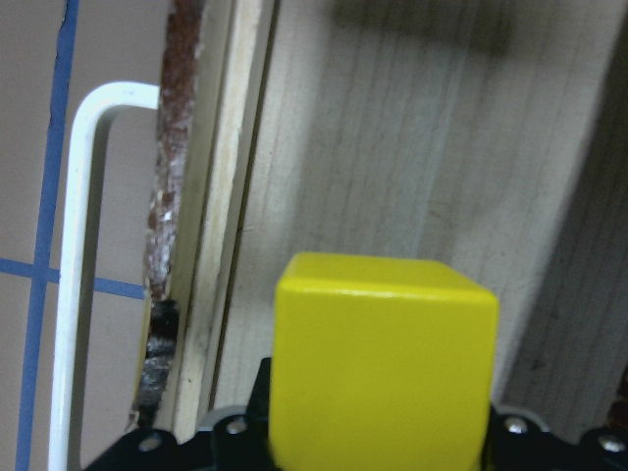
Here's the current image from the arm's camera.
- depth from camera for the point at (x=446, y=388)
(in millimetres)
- 112 millimetres
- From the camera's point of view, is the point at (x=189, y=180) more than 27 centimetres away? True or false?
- false
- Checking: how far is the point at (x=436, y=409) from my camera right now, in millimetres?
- 113 millimetres
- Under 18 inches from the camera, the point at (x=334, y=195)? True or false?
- true
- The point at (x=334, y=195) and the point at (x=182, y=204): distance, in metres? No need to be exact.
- 0.08 metres
